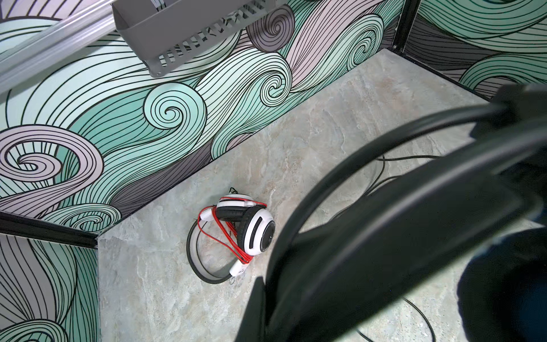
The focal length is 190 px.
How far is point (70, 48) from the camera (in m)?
0.303
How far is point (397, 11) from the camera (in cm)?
60.7
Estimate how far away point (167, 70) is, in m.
0.284
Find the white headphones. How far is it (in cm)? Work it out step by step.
Pixel: (246, 215)
Endpoints: (201, 210), (251, 259)
Size in the image = √((251 - 201)² + (259 - 210)²) = 70 px
Physical size ≈ 16.4 cm
Distance from the camera = focal length · physical size / size in the image = 190 · 16.4 / 70 = 44.5 cm
